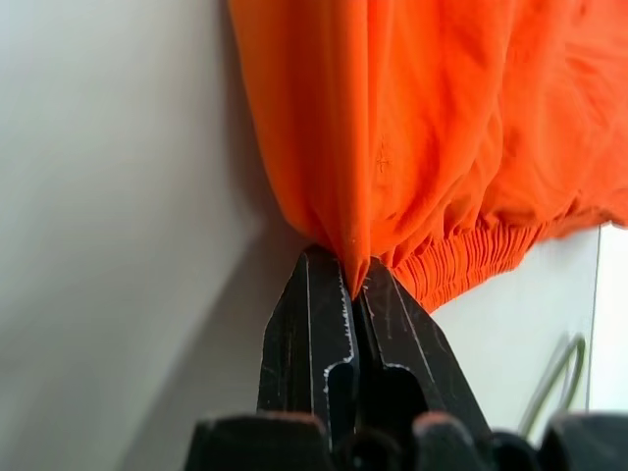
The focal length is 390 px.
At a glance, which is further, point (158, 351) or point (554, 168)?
point (554, 168)

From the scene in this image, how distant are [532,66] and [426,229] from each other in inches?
3.30

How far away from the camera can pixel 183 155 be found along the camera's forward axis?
3.37 inches

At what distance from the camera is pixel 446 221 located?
119 mm

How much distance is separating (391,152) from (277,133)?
30 millimetres

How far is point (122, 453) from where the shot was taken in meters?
0.085

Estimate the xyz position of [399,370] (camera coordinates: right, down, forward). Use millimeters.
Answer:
(14, 21, 59)

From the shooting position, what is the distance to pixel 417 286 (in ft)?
0.374

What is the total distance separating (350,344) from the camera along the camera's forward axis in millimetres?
61

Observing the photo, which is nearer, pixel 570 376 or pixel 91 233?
pixel 91 233

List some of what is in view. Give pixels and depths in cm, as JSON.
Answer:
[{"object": "gathered waistband", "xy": [470, 256], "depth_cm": 13.5}]

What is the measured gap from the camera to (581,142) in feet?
0.538

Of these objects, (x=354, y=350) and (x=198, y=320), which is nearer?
(x=354, y=350)

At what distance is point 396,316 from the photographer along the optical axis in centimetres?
6.6

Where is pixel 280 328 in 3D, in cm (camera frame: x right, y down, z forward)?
(-0.5, 1.6, 6.6)

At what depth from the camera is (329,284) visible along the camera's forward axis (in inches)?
2.75

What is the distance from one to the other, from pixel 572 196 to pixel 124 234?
0.575 feet

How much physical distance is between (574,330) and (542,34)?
33.1 cm
